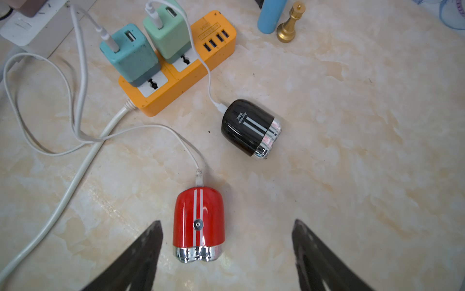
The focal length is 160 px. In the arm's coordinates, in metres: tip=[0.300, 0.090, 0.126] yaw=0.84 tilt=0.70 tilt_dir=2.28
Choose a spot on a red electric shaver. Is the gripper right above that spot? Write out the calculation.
Red electric shaver: pixel (199, 219)
Where the gripper would land: (219, 207)
Error right in the picture ~ -0.022 m
Error up in the picture ~ -0.012 m
Picture right, in the arm's axes = (cos(yaw), sin(yaw)) = (cos(0.84), sin(0.84)) = (0.667, 0.745)
Picture up, in the arm's axes = (-sin(yaw), cos(yaw)) = (-0.745, 0.667)
Move = error right * picture right + error up * picture up = -0.022 * (0.667, 0.745) + (-0.012) * (-0.745, 0.667) = (-0.006, -0.024) m
Target = tip + move = (0.300, 0.090) + (-0.006, -0.024) = (0.294, 0.066) m
Distance to move = sqrt((-0.006)**2 + (-0.024)**2) = 0.025 m
Lined up (within 0.02 m)? 0.025 >= 0.02, so no
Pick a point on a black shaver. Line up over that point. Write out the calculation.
Black shaver: pixel (248, 126)
Where the gripper would land: (219, 207)
Error right in the picture ~ 0.032 m
Error up in the picture ~ 0.087 m
Picture right, in the arm's axes = (cos(yaw), sin(yaw)) = (cos(0.84), sin(0.84)) = (0.667, 0.745)
Picture up, in the arm's axes = (-sin(yaw), cos(yaw)) = (-0.745, 0.667)
Move = error right * picture right + error up * picture up = 0.032 * (0.667, 0.745) + 0.087 * (-0.745, 0.667) = (-0.043, 0.082) m
Target = tip + move = (0.300, 0.090) + (-0.043, 0.082) = (0.257, 0.172) m
Distance to move = sqrt((-0.043)**2 + 0.082**2) = 0.093 m
Lined up before moving (within 0.02 m)? 0.093 >= 0.02, so no
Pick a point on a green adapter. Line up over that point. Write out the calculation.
Green adapter: pixel (168, 32)
Where the gripper would land: (219, 207)
Error right in the picture ~ -0.056 m
Error up in the picture ~ 0.162 m
Picture right, in the arm's axes = (cos(yaw), sin(yaw)) = (cos(0.84), sin(0.84)) = (0.667, 0.745)
Picture up, in the arm's axes = (-sin(yaw), cos(yaw)) = (-0.745, 0.667)
Move = error right * picture right + error up * picture up = -0.056 * (0.667, 0.745) + 0.162 * (-0.745, 0.667) = (-0.158, 0.066) m
Target = tip + move = (0.300, 0.090) + (-0.158, 0.066) = (0.142, 0.156) m
Distance to move = sqrt((-0.158)**2 + 0.066**2) = 0.171 m
Lined up before moving (within 0.02 m)? 0.171 >= 0.02, so no
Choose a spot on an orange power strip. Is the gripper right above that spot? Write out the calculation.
Orange power strip: pixel (181, 88)
Where the gripper would land: (219, 207)
Error right in the picture ~ -0.053 m
Error up in the picture ~ 0.140 m
Picture right, in the arm's axes = (cos(yaw), sin(yaw)) = (cos(0.84), sin(0.84)) = (0.667, 0.745)
Picture up, in the arm's axes = (-sin(yaw), cos(yaw)) = (-0.745, 0.667)
Move = error right * picture right + error up * picture up = -0.053 * (0.667, 0.745) + 0.140 * (-0.745, 0.667) = (-0.140, 0.054) m
Target = tip + move = (0.300, 0.090) + (-0.140, 0.054) = (0.160, 0.144) m
Distance to move = sqrt((-0.140)**2 + 0.054**2) = 0.150 m
Lined up (within 0.02 m)? 0.150 >= 0.02, so no
